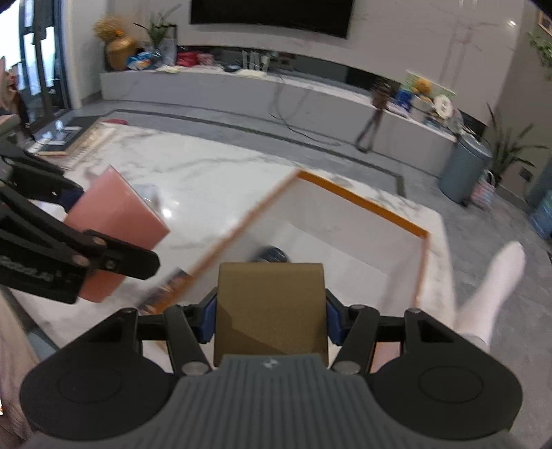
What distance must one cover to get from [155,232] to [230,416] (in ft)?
0.406

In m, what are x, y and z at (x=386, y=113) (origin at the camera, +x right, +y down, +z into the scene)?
(0.718, -0.748, 1.395)

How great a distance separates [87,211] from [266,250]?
0.278m

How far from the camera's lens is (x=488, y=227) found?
124.4cm

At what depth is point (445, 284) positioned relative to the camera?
40.0cm

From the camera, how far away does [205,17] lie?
1380 millimetres

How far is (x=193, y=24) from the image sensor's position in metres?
1.446

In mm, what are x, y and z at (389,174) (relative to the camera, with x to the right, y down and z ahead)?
(714, -356, 1439)

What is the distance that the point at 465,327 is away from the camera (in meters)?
0.302

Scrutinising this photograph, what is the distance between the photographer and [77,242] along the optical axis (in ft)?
0.284

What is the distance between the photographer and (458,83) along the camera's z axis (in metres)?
1.206

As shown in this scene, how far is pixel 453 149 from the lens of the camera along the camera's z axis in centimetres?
128.4

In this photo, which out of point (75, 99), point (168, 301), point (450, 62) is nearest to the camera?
point (168, 301)

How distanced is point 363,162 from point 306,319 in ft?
5.076

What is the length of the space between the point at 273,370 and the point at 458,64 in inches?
79.20

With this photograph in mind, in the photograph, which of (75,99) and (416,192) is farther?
(75,99)

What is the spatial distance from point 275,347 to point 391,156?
1.758m

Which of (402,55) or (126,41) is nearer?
(402,55)

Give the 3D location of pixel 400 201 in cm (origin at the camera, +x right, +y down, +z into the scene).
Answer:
(30.3, -7.3, 55.5)

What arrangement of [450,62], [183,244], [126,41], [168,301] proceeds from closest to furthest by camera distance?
1. [168,301]
2. [183,244]
3. [450,62]
4. [126,41]

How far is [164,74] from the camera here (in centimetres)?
164.6

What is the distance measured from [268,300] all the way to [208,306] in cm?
2.8

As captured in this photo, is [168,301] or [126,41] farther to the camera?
[126,41]
